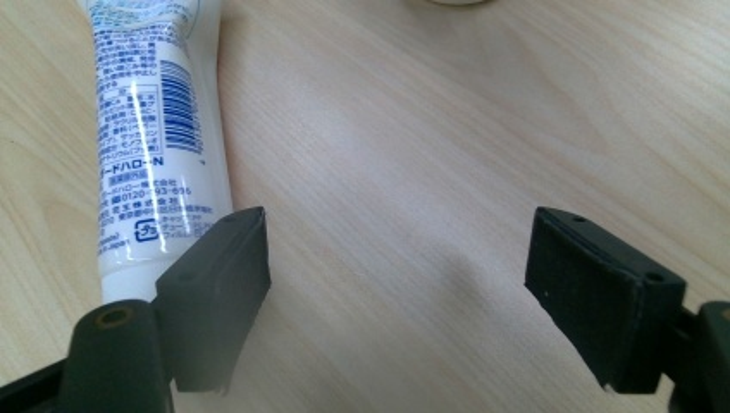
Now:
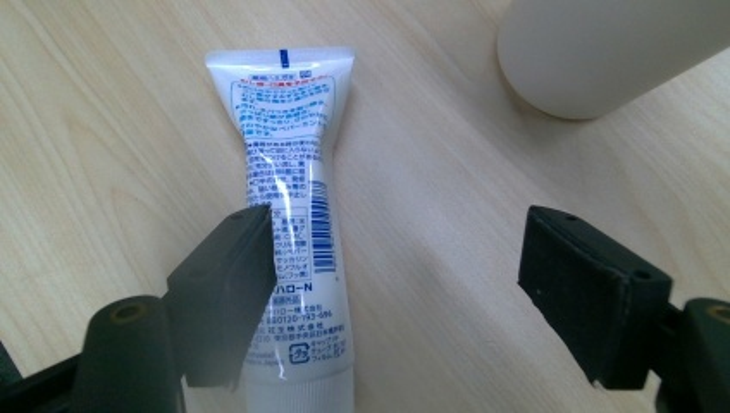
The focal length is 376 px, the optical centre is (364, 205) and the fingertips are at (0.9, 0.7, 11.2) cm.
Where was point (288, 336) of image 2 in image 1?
[134, 213]
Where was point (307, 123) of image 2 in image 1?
[162, 11]
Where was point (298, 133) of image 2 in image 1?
[152, 21]
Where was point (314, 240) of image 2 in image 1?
[166, 116]
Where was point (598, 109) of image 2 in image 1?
out of view
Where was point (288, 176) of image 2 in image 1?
[135, 56]
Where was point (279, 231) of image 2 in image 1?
[124, 108]
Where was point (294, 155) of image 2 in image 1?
[144, 38]
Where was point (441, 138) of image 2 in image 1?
[333, 42]
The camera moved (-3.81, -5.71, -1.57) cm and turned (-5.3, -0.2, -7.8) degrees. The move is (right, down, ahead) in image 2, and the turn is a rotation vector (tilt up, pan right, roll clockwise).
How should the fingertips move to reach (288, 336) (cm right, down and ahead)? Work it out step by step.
Match in image 1: (134, 213)
Lens distortion: small
Without the rotation = (134, 213) rotated by (5.3, 0.2, 7.8) degrees = (138, 147)
Shift in y = 147 − 336 = -189 px
Pixels from centre = 147 − 205 = -58 px
Depth = (focal length × move down − pixels from centre × move ahead) / shift = (376 × (-5.71) − (-58) × (-1.57)) / (-189) = (-2146.96 − 91.06) / (-189) = -2238.02 / (-189) = 11.8 cm
Right of the camera = (x − centre x) × depth / focal length = (288 − 364) × 11.8 / 376 = -2.4 cm
Down from the camera = (y − centre y) × depth / focal length = (336 − 205) × 11.8 / 376 = 4.1 cm
From the fingertips = (right, down, depth) − fingertips = (-2.4, 4.1, 11.8) − (0.9, 0.7, 11.2) = (-3.3, 3.4, 0.6) cm
Is that point where the fingertips would close? no
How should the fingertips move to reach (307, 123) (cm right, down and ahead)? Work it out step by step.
Match in image 1: (162, 11)
Lens distortion: small
Without the rotation = (162, 11) rotated by (5.3, 0.2, 7.8) degrees = (184, -63)
Shift in y = -63 − 123 = -186 px
Pixels from centre = -63 − 205 = -268 px
Depth = (focal length × move down − pixels from centre × move ahead) / shift = (376 × (-5.71) − (-268) × (-1.57)) / (-186) = (-2146.96 − 420.76) / (-186) = -2567.72 / (-186) = 13.8 cm
Right of the camera = (x − centre x) × depth / focal length = (307 − 364) × 13.8 / 376 = -2.1 cm
Down from the camera = (y − centre y) × depth / focal length = (123 − 205) × 13.8 / 376 = -3.0 cm
From the fingertips = (right, down, depth) − fingertips = (-2.1, -3.0, 13.8) − (0.9, 0.7, 11.2) = (-3.0, -3.7, 2.6) cm
Is that point where the fingertips would close? no
